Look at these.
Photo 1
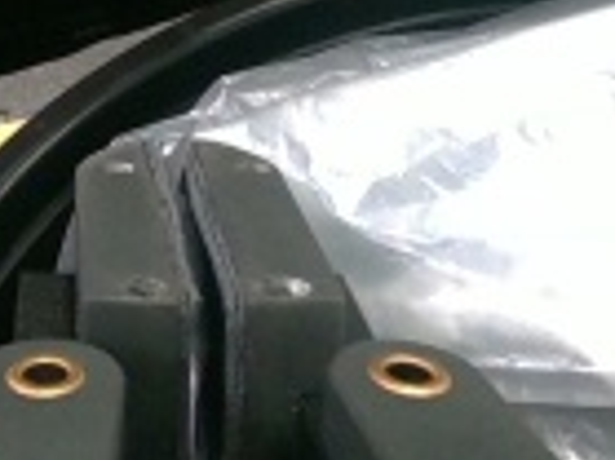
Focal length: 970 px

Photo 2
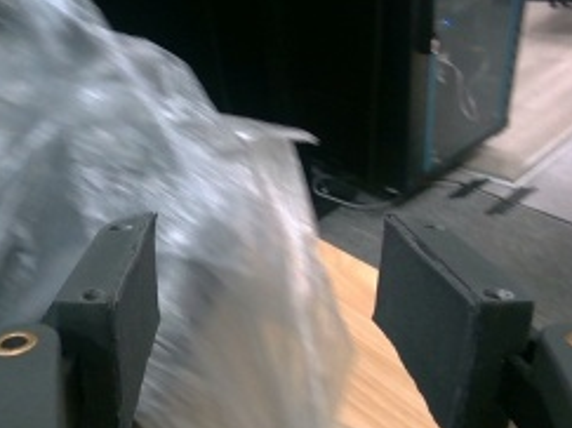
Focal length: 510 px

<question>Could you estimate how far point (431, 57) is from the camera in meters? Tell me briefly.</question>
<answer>Point (431, 57) is at a depth of 1.516 m.</answer>
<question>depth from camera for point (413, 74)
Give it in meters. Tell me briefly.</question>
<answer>Point (413, 74) appears at a camera distance of 1.480 m.</answer>
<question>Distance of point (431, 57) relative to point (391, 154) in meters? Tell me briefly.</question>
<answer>Point (391, 154) and point (431, 57) are 0.299 m apart.</answer>
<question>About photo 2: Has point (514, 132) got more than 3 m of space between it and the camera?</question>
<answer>no</answer>
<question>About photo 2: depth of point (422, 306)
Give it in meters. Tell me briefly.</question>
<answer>The distance from the camera to point (422, 306) is 0.089 m.</answer>
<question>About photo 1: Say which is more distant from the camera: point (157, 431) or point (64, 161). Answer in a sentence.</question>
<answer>When point (157, 431) and point (64, 161) are compared by camera distance, the farther is point (64, 161).</answer>
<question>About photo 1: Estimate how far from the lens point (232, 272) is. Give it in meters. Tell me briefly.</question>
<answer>By my estimate, point (232, 272) is 0.081 m from the camera.</answer>
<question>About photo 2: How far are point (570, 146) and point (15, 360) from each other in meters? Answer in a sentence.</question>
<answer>The vector from point (570, 146) to point (15, 360) has a length of 2.227 m.</answer>
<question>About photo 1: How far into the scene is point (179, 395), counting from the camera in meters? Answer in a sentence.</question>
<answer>The estimated depth of point (179, 395) from the camera is 0.080 m.</answer>
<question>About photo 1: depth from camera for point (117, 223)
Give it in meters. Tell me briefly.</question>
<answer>By my estimate, point (117, 223) is 0.089 m from the camera.</answer>
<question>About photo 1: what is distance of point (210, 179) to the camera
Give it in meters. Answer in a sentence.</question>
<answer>Seen from the camera, point (210, 179) lies at a depth of 0.096 m.</answer>
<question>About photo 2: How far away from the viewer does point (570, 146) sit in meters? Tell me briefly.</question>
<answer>From the lens, point (570, 146) is about 1.998 m away.</answer>
